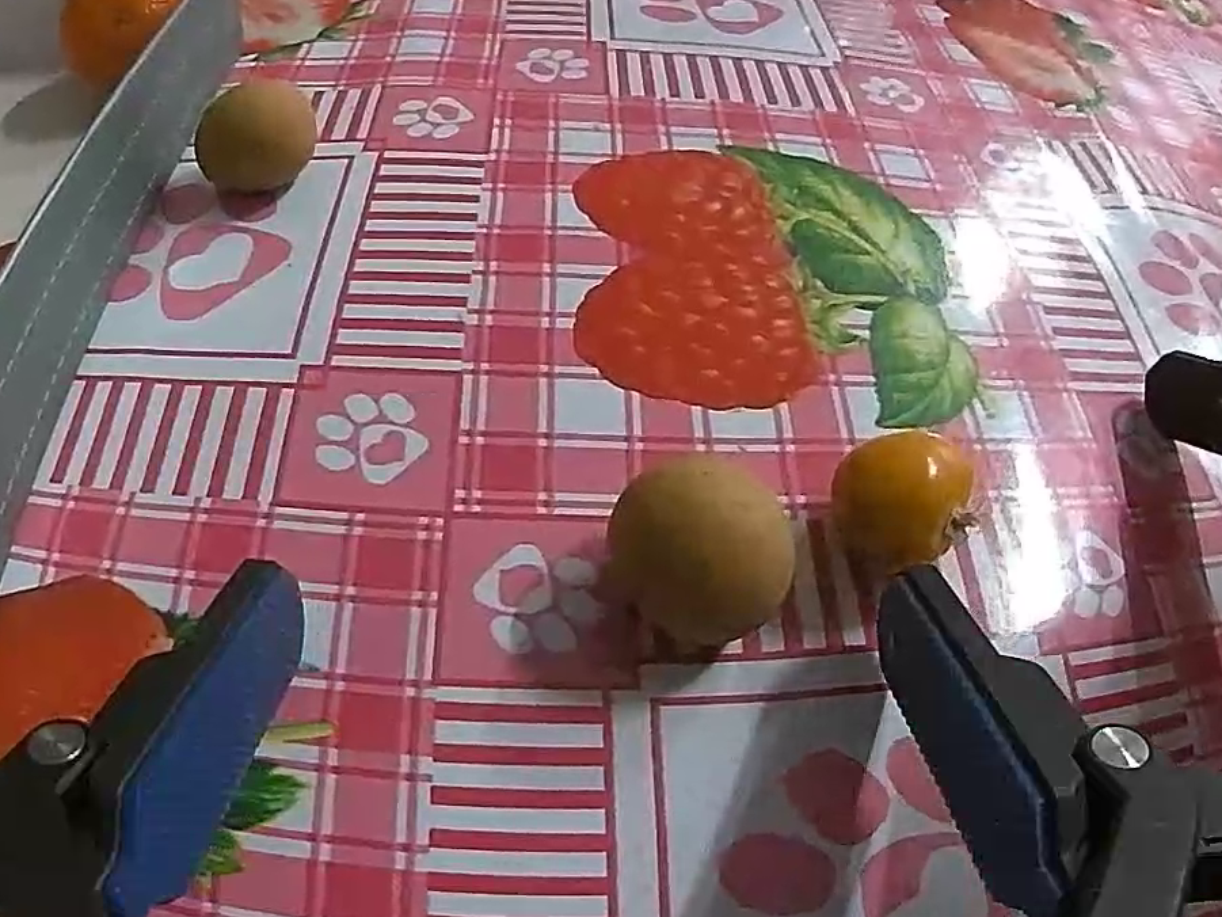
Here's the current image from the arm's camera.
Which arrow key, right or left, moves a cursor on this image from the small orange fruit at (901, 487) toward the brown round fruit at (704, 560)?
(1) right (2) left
2

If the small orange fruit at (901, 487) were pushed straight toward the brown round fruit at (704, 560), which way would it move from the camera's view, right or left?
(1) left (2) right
1

